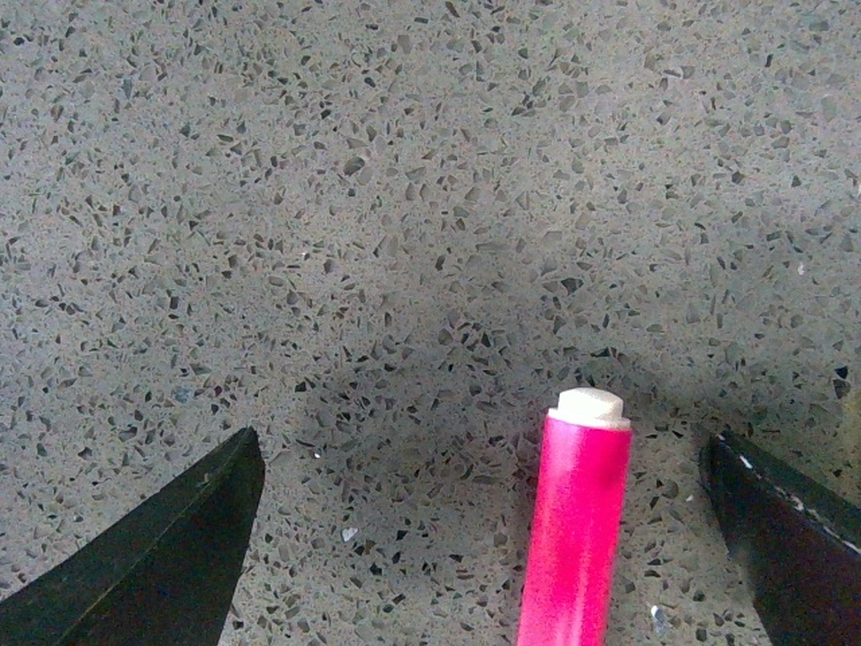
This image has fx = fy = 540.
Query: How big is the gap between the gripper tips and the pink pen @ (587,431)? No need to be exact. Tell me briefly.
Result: Close to 0.02 m.
